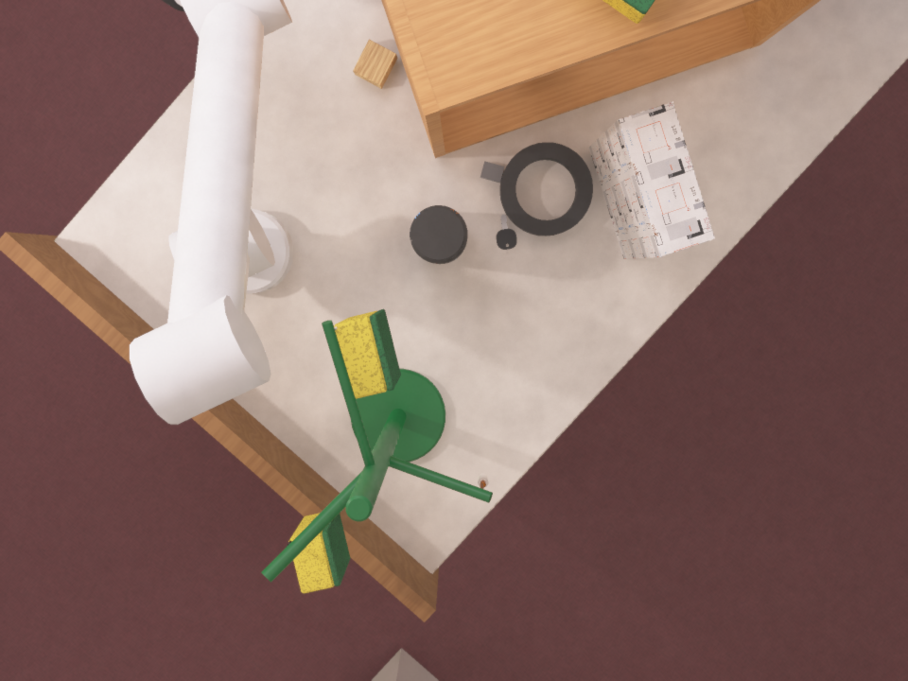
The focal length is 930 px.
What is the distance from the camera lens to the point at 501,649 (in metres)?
1.974

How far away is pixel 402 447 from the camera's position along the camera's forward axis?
1182 millimetres

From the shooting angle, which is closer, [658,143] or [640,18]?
[640,18]

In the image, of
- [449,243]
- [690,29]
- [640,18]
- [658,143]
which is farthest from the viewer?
[690,29]

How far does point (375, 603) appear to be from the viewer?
196.8 cm

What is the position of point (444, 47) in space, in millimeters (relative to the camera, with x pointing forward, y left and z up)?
(834, 9, 262)

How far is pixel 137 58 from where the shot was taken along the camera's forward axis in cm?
188.4

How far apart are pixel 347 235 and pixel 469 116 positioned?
21.2 centimetres

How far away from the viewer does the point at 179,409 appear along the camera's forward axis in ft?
2.488

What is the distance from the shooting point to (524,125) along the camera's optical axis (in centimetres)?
114.9

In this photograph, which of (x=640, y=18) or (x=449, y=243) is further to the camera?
(x=449, y=243)

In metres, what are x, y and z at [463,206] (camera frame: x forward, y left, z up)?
(1.171, -0.012, 0.168)

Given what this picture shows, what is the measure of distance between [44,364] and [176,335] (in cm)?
134.0

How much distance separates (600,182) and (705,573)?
110.6 cm

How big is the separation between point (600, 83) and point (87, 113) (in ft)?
3.930

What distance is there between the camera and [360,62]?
113.4 cm

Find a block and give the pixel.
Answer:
(375, 63)

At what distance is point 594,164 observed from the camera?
1.161 m
